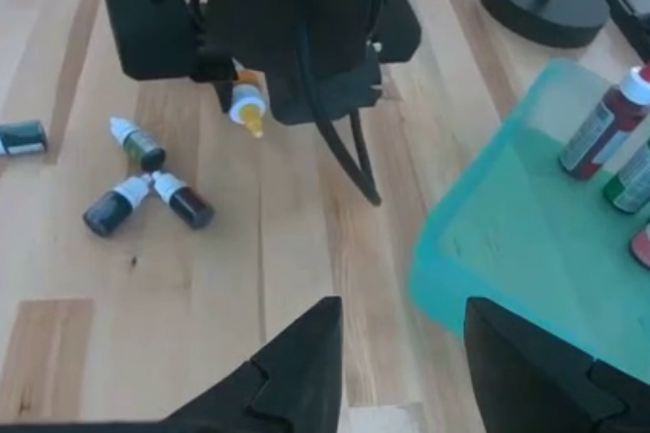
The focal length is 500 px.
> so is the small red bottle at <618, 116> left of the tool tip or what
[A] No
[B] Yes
[A] No
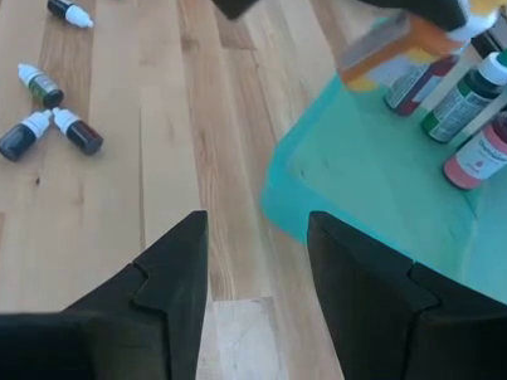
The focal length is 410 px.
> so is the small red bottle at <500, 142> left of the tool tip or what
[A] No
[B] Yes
[A] No
